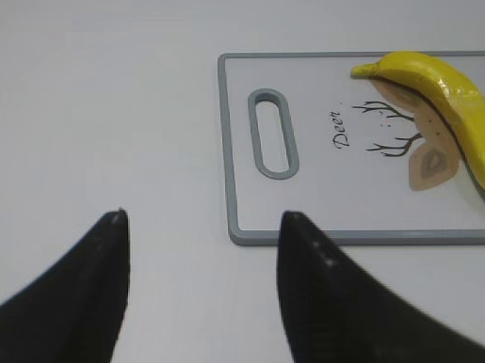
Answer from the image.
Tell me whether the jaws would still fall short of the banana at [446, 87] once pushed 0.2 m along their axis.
yes
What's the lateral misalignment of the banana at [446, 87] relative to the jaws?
233 mm to the right or so.
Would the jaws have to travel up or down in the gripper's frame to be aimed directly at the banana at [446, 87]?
You'd move down.
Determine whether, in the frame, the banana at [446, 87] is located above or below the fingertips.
In the frame, the banana at [446, 87] is above the fingertips.
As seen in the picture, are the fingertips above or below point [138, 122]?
In the picture, the fingertips are below point [138, 122].
